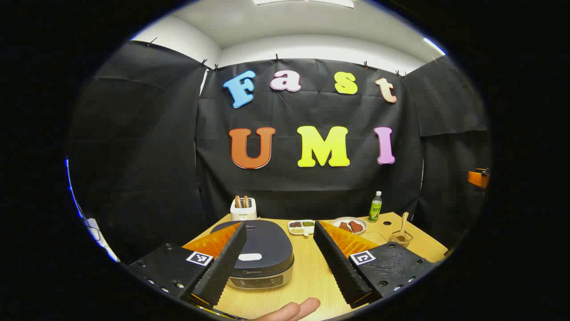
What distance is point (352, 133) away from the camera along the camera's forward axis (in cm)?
90.0

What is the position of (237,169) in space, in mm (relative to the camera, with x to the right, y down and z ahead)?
(-324, 54, 915)

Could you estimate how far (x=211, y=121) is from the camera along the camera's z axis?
0.90 metres

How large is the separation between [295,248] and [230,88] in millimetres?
1239

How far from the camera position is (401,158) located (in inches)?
32.79

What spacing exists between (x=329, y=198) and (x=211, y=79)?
144.0 cm

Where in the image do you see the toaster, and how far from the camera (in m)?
[244, 211], 0.578 m

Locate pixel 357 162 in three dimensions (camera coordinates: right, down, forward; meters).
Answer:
(0.491, -0.004, 0.889)

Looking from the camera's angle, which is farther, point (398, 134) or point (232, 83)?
point (232, 83)

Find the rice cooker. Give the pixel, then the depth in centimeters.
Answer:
(260, 257), 22.5 centimeters

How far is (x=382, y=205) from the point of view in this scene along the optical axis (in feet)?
2.84

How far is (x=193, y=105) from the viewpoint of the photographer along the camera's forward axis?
0.82m

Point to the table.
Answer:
(312, 276)

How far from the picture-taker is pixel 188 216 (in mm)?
766

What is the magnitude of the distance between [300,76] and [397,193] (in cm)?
129.9

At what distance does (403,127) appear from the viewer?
2.650 feet

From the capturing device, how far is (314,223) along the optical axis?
2.407 feet

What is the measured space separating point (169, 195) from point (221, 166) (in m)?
0.45
